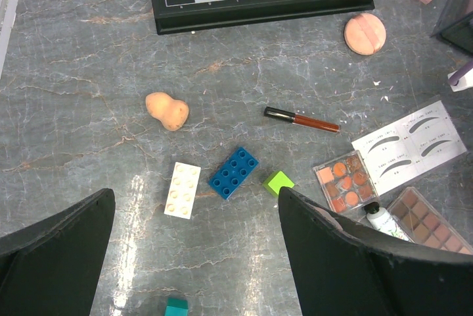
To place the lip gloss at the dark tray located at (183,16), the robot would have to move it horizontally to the left in the image.
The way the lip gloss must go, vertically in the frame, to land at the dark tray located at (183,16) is up.
